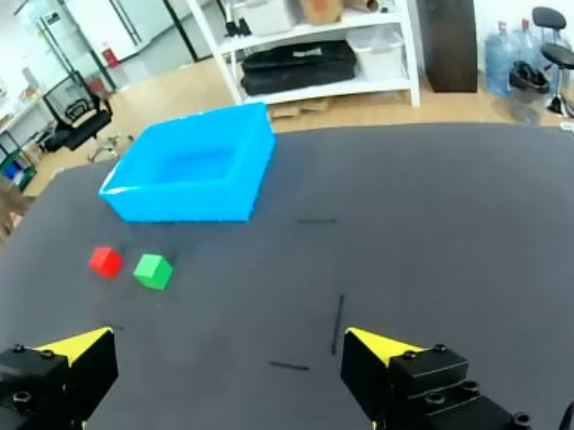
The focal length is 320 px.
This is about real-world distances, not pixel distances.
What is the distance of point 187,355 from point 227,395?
6.3 cm

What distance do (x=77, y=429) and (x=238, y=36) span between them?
1.962 meters

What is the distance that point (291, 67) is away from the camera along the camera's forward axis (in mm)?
1754

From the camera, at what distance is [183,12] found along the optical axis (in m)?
3.007

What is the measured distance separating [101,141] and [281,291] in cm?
244.5

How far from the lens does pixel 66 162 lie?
2702 mm

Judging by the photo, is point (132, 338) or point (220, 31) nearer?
point (132, 338)

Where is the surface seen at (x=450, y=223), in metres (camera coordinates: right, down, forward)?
(0.175, 0.007, 0.303)

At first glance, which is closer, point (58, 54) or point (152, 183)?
point (152, 183)

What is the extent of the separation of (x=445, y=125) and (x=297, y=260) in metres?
0.296

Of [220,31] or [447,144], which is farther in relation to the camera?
[220,31]

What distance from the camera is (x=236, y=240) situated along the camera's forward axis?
36.7 centimetres

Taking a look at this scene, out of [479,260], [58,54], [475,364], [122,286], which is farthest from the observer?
[58,54]

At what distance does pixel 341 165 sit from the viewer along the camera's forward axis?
1.334 ft

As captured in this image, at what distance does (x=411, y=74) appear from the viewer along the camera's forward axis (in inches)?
61.75

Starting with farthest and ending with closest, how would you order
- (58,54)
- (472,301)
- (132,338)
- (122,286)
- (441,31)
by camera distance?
(58,54) → (441,31) → (122,286) → (132,338) → (472,301)

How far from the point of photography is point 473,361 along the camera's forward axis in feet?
0.680

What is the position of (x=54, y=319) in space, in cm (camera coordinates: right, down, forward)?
(-33.6, 15.5, 34.9)

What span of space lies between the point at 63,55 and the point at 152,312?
439.3 cm

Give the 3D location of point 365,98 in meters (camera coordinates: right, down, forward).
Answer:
(0.512, -0.728, 1.850)

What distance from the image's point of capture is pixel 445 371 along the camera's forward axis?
69 mm

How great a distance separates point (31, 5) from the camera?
2.373m

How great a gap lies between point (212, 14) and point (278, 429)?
3.699m
